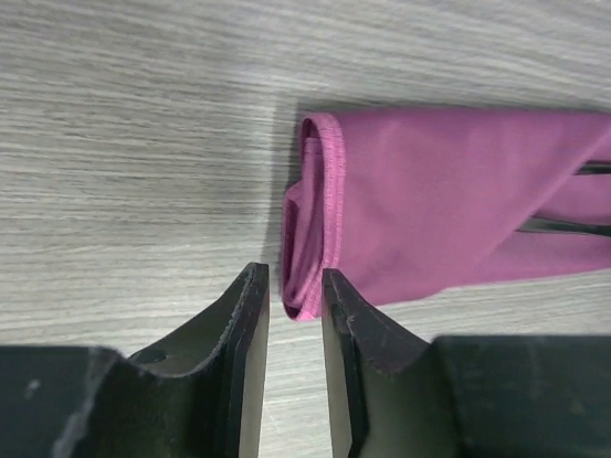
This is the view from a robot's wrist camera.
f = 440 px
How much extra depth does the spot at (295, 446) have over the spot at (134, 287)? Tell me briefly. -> 6.6 centimetres farther.
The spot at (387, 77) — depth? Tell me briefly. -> That's 17.5 centimetres.
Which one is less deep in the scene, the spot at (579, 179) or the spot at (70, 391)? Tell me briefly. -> That's the spot at (70, 391).
